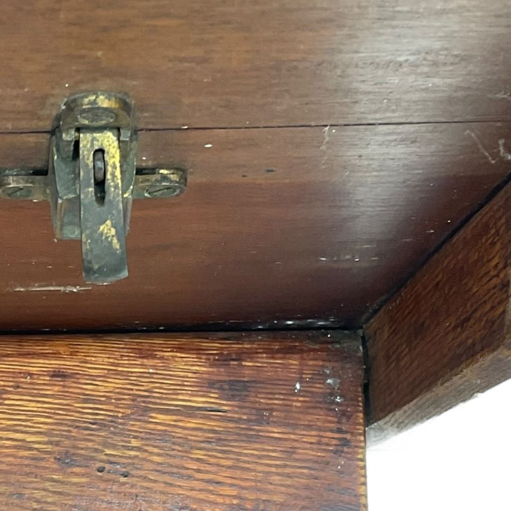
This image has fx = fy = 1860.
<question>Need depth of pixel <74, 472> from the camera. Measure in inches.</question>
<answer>28.9 in</answer>
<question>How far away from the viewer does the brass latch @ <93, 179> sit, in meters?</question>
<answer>0.534 m</answer>
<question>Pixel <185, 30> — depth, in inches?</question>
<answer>19.6 in</answer>
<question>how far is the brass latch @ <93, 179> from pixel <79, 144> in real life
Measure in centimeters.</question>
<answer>1.1 cm</answer>
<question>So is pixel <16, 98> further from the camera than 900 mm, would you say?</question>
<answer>nope</answer>
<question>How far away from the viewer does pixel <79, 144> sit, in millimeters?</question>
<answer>535 mm</answer>
